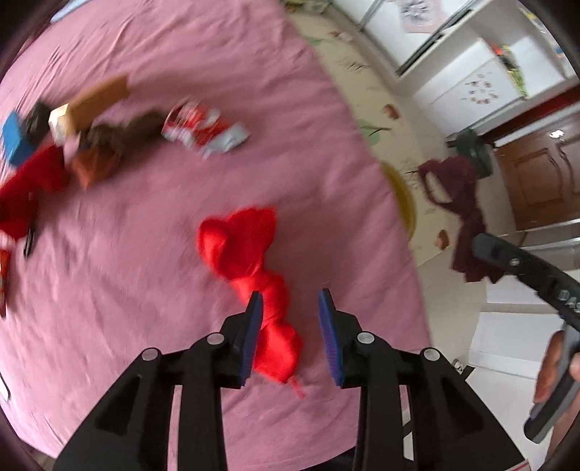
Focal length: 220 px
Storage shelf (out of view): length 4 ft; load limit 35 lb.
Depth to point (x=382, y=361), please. 2.4 inches
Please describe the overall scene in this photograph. A pink surface, apparently covered in fabric, holds a bright red knotted item near the centre and several other small objects towards the upper left. Black gripper fingers extend into the view from the bottom, and a person's hand holds a black tool at the right. A pale floor and light-coloured furnishings are visible beyond the surface.
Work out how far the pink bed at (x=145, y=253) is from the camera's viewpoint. 7.0 inches
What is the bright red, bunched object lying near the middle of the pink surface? It appears to be a piece of red cloth tied in a knot.
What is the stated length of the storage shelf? 4 ft
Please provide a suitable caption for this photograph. Black grippers reach over a pink surface scattered with assorted small objects.
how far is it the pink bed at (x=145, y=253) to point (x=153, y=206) 1.8 inches
